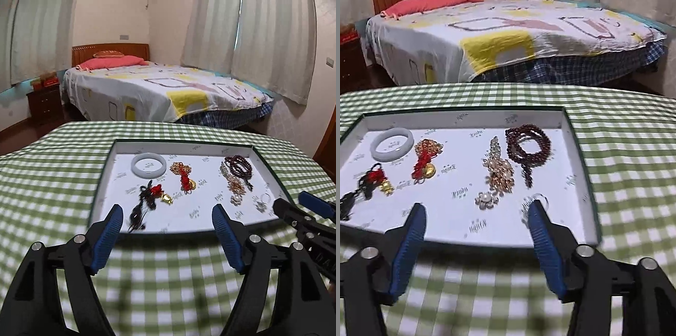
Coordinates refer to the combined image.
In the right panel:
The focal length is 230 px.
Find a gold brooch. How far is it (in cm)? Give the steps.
Position in the image: (499, 170)
Opposite edges: (487, 168), (511, 163)
Apparent size = √((511 - 487)² + (168 - 163)²) = 25 px
Real size ≈ 2.9 cm
Depth = focal length · real size / apparent size = 230 · 2.9 / 25 = 26.7 cm
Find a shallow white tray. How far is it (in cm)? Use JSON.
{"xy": [580, 169], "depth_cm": 22.5}
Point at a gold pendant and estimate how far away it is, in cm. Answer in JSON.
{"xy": [387, 187], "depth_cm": 26.2}
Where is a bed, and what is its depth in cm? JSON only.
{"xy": [511, 38], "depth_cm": 55.2}
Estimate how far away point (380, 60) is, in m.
1.658
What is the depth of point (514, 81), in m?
0.603
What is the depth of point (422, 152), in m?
0.295
